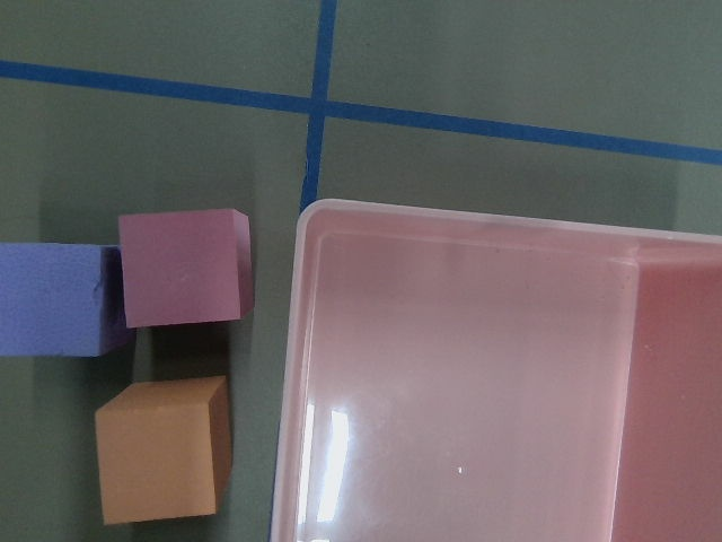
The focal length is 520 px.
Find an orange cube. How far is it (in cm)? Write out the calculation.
Location: (164, 431)
Opposite edges: (159, 382), (170, 517)
Apparent span = √((170 − 159)² + (517 − 382)²) = 135 px
Actual span ≈ 8.0 cm
Distance = focal length × actual span ÷ apparent span = 520 × 8.0 ÷ 135 = 30.8 cm
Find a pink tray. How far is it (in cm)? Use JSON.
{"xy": [504, 378], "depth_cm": 35.3}
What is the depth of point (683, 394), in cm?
31.6
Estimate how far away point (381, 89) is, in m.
0.340
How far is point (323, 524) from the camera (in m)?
0.347
